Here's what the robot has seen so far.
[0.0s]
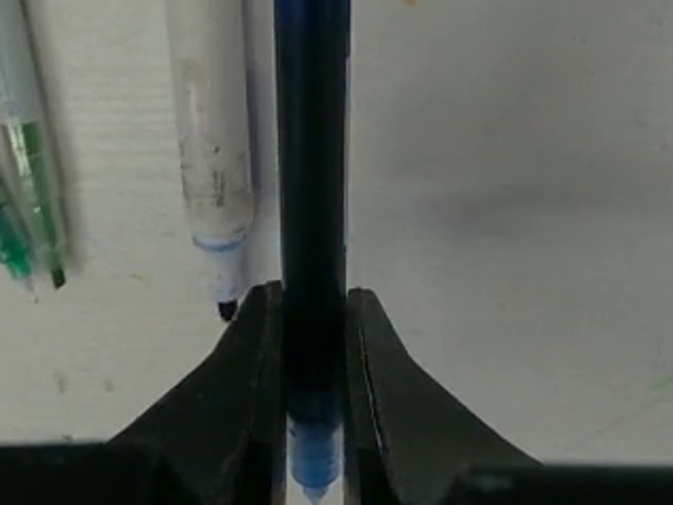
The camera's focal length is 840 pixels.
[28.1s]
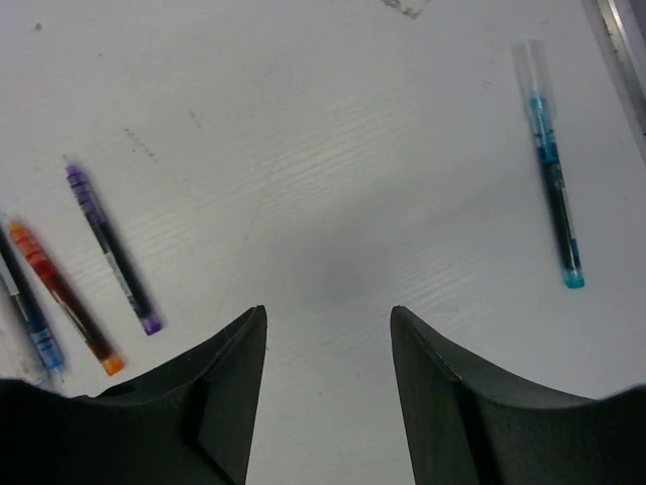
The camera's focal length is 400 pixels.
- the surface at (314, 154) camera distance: 235 mm
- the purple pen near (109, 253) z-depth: 249 mm
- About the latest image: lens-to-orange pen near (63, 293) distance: 251 mm
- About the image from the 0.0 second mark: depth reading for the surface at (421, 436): 84 mm
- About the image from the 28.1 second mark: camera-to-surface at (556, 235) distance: 233 mm
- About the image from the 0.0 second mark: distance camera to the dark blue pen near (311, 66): 108 mm
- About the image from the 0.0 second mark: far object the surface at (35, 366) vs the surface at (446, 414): The surface at (35, 366)
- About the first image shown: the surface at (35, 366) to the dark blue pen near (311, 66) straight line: 157 mm
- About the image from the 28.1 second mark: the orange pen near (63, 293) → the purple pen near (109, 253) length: 40 mm
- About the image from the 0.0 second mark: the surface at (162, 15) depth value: 170 mm
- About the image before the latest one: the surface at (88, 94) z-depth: 184 mm
